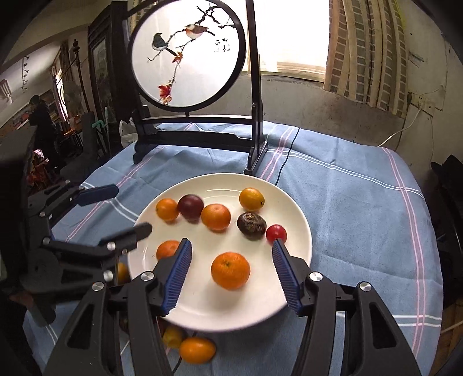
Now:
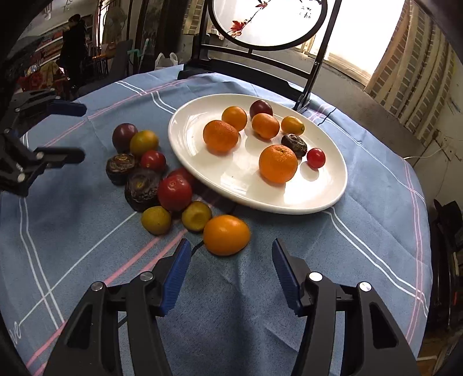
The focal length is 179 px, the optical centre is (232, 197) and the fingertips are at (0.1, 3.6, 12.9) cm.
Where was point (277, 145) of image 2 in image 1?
[225, 251]
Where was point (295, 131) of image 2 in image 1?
[252, 205]
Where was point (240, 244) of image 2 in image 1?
[208, 357]
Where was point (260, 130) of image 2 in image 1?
[210, 226]
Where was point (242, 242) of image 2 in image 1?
[209, 356]
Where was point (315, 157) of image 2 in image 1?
[274, 236]
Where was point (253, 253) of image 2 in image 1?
[222, 359]
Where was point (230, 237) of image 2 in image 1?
[196, 357]
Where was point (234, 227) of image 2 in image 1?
[200, 348]
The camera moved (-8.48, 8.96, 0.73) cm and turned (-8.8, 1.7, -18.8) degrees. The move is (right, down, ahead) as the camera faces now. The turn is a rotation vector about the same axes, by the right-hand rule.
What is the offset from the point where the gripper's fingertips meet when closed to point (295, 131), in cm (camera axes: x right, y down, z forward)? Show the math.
Match in image 1: (252, 205)
Lens distortion: too large to triangulate
Depth by eye ≈ 26.4 cm
Right of the camera ≈ 10.2 cm
Down from the camera ≈ -10.6 cm
Offset = (right, down, depth) - fingertips = (10.2, -10.6, 26.4) - (0.1, 3.6, 12.9) = (10.1, -14.2, 13.5) cm
Between the fingers? no
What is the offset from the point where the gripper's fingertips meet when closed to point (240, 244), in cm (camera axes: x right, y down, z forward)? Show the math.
Match in image 1: (208, 357)
Lens distortion: too large to triangulate
Depth by eye ≈ 14.0 cm
Right of the camera = (x - centre x) · depth / focal length = (240 - 232) · 14.0 / 179 = 0.6 cm
Down from the camera = (y - centre y) · depth / focal length = (244 - 197) · 14.0 / 179 = 3.7 cm
Offset = (right, down, depth) - fingertips = (0.6, 3.7, 14.0) - (0.1, 3.6, 12.9) = (0.5, 0.1, 1.1) cm
Between the fingers? maybe
